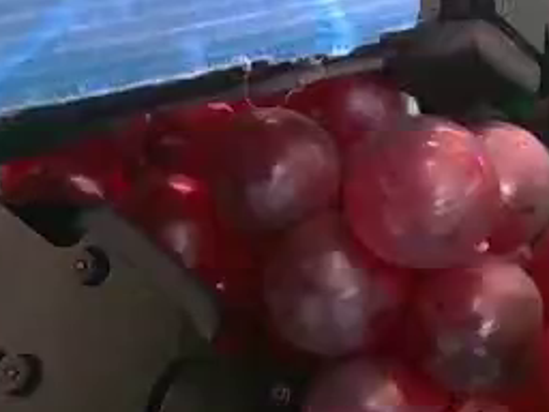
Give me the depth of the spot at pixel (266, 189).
108 millimetres

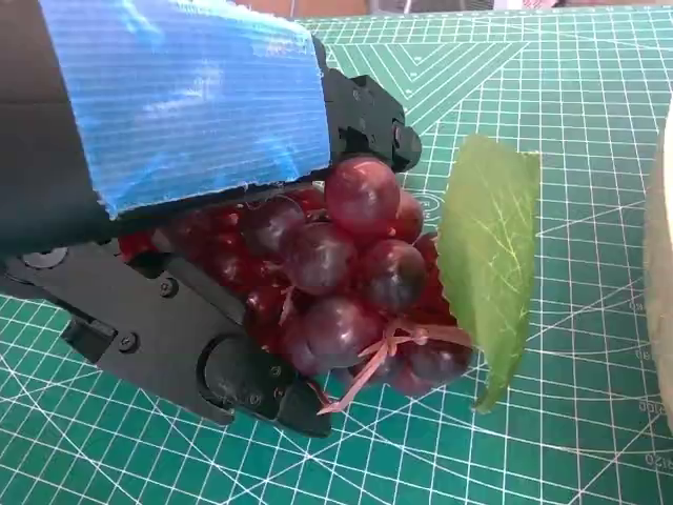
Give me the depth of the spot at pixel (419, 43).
264 millimetres

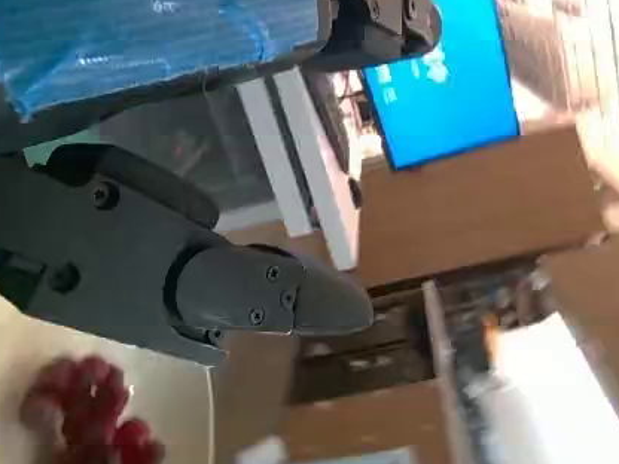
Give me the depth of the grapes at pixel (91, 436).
339 millimetres

